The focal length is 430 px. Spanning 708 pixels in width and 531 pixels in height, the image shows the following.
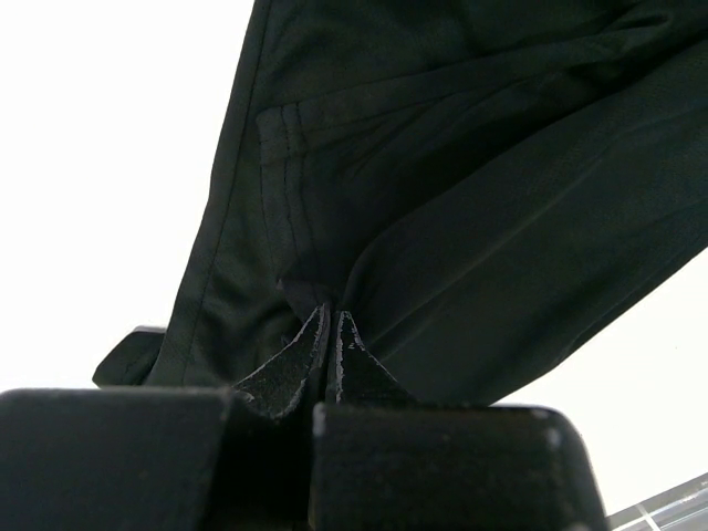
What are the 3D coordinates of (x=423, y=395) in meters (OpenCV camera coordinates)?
(0.037, 0.066, 0.225)

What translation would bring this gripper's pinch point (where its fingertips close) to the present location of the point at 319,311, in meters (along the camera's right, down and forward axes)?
(-0.005, -0.004, -0.009)

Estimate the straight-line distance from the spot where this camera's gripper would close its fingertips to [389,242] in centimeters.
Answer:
4.9

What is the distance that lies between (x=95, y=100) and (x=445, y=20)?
142 millimetres

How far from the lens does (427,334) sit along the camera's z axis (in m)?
0.210

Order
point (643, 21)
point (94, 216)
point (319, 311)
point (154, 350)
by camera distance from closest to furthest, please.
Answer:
point (319, 311) < point (643, 21) < point (94, 216) < point (154, 350)

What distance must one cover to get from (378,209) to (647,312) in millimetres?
158

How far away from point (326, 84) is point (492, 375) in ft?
0.525

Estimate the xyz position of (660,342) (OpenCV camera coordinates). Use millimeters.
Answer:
(169, 40, 234)

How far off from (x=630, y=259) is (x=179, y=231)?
8.18 inches

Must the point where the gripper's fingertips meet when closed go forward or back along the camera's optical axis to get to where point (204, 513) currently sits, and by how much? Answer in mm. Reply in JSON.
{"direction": "back", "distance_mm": 117}

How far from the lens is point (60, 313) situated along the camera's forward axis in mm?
213

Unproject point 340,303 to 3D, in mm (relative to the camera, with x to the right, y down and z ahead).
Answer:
(-5, 15, 191)

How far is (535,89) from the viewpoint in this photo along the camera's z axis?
17.2 cm

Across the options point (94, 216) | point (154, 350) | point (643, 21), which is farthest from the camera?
point (154, 350)

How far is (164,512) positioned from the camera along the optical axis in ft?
0.094

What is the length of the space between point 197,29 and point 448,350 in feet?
0.581

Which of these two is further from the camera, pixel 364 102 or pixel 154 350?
pixel 154 350

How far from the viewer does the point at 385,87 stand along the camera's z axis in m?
0.170

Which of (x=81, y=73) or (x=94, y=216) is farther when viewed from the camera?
(x=94, y=216)

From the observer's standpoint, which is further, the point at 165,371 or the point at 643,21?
the point at 165,371

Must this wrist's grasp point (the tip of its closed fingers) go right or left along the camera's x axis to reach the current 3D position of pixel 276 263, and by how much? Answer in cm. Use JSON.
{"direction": "left", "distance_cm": 2.7}

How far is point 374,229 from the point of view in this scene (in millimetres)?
186

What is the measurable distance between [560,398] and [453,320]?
9.6cm

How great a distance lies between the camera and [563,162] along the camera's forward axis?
0.557ft

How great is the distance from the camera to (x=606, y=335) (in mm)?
230

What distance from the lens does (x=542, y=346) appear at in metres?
0.215
